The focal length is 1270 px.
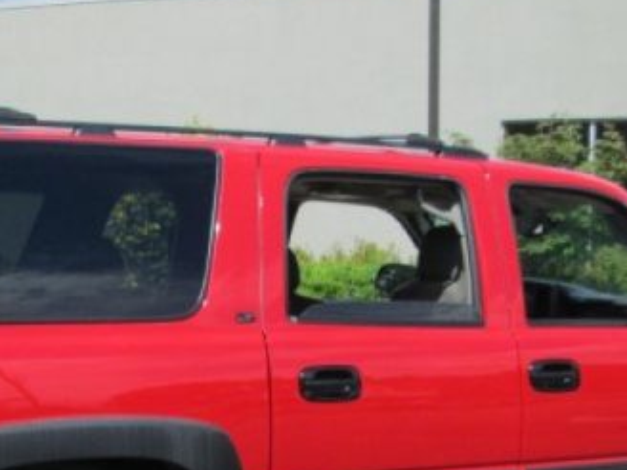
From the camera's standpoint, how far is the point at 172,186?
3996mm

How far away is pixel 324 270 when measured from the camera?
5.37 m

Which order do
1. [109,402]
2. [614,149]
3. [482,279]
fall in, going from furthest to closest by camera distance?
[614,149]
[482,279]
[109,402]

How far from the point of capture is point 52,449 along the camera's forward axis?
3.49 metres

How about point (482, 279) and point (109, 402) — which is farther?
point (482, 279)

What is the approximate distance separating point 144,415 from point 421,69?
50.9 ft

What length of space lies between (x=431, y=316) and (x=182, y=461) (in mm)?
1058

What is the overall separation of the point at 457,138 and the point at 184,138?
10280mm

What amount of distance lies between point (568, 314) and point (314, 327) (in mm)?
1268

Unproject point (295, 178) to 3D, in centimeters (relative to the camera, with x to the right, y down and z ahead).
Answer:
(-6, -18, 423)

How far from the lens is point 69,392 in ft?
11.7

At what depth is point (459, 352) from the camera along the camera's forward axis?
166 inches

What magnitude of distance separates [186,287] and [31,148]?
628mm

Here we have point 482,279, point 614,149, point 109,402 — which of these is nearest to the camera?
point 109,402

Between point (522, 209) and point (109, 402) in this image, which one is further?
point (522, 209)

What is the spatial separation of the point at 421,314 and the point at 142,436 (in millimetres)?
1113

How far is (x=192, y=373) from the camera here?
147 inches

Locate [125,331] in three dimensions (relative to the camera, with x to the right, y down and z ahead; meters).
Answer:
(-0.56, 0.28, 3.71)

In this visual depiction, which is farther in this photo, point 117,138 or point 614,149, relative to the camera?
point 614,149

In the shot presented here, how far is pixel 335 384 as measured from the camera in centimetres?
395

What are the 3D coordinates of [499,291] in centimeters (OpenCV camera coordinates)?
(64, 20, 442)

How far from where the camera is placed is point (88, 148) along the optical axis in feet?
12.8

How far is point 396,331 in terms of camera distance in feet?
13.6
